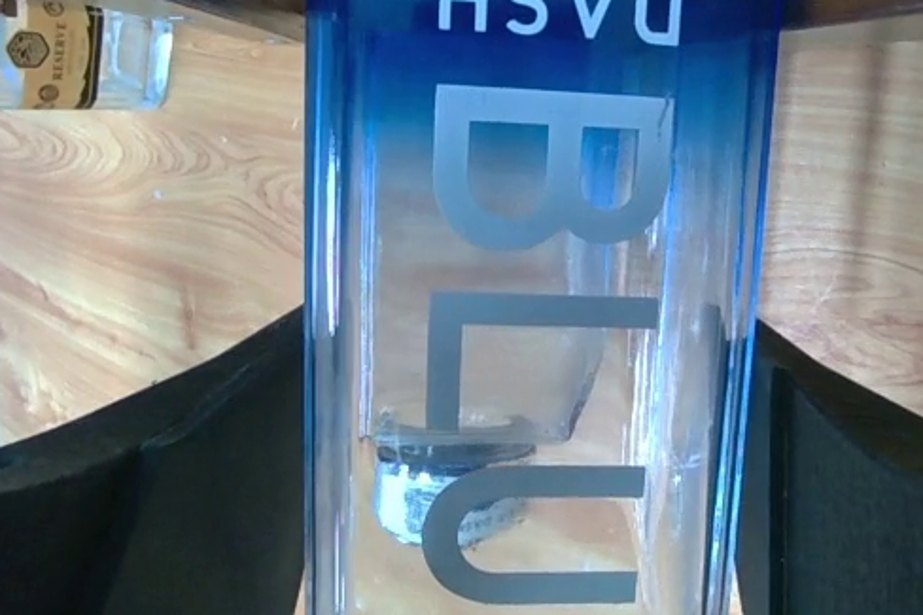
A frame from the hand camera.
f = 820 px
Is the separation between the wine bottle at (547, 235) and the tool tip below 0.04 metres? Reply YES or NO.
NO
